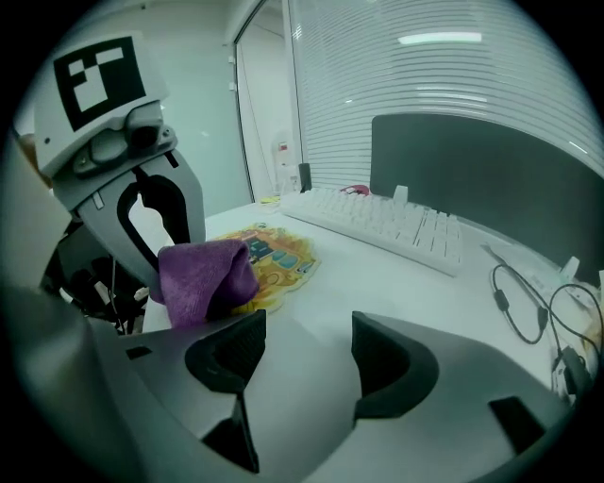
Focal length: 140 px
- Does point (313,132) lie farther from the camera than point (235,321)? Return a boolean.
- true
- how far away is the cloth @ (200,278) from the camera in this shot
A rough figure will do.
- roughly 69 millimetres
- which of point (295,221) and point (365,306) does the camera see from farther away
- point (295,221)
- Say which is more distant from the camera: point (383,308) or point (367,235).
- point (367,235)
- Tell me the distance between the cloth @ (200,278) and point (313,132). A rough figure will do.
- roughly 699 millimetres
- Camera distance of point (368,152)? A rough figure will do.
- roughly 406 millimetres
